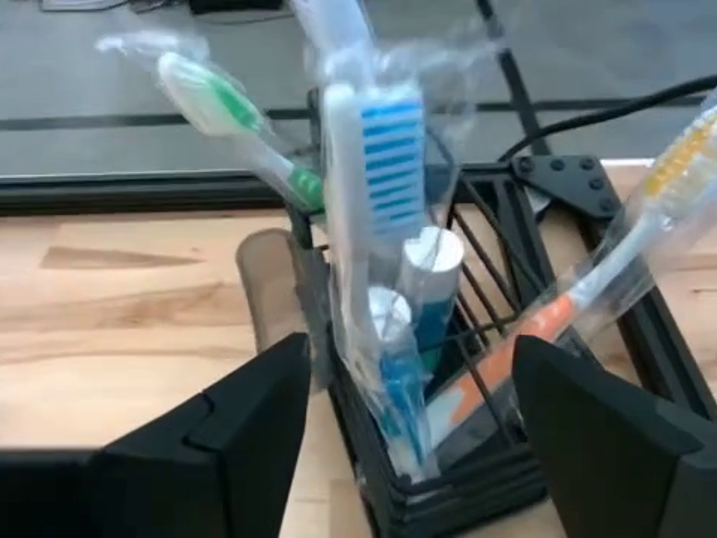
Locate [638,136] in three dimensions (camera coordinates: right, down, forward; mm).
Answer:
(1010, -476, 1727)

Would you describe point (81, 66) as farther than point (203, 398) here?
Yes

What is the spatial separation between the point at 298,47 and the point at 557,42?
1.170 meters

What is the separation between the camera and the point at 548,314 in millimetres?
152

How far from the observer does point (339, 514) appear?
0.216m

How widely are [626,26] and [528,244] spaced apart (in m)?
2.538

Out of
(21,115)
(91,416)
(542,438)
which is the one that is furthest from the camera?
(21,115)

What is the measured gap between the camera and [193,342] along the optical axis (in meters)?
0.274

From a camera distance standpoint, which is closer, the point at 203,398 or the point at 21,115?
the point at 203,398

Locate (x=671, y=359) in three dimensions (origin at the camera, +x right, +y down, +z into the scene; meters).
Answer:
(0.158, 0.046, 0.240)

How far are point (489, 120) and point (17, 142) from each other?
174.6cm

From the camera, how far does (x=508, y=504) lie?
196 millimetres

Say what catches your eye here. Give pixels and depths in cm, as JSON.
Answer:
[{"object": "station", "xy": [463, 447], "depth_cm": 16.4}]

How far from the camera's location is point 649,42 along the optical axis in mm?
2147

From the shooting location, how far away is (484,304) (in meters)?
0.272

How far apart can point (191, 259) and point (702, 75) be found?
7.850 feet

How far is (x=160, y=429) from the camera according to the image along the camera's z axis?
65mm

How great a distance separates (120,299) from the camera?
0.970 feet
